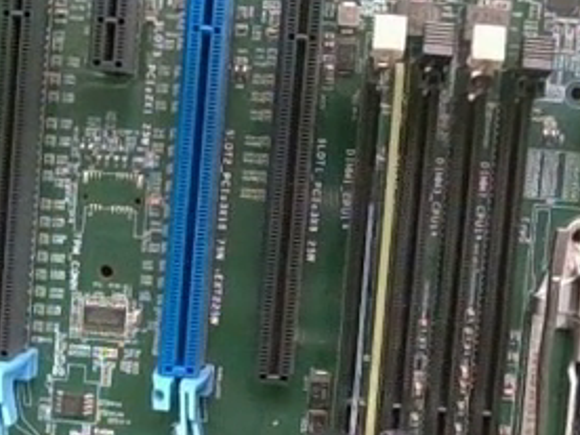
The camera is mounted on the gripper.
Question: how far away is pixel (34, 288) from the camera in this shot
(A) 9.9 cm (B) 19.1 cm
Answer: B

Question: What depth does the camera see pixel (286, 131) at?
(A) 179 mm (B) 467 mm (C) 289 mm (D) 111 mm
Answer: A

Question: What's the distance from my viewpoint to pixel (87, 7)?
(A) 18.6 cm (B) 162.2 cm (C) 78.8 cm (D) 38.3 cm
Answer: A

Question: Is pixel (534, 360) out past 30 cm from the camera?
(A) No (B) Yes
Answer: A

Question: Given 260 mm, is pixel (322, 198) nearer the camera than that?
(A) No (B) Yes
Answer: B

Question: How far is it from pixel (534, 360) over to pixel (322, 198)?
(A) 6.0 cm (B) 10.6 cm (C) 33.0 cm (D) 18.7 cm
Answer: A

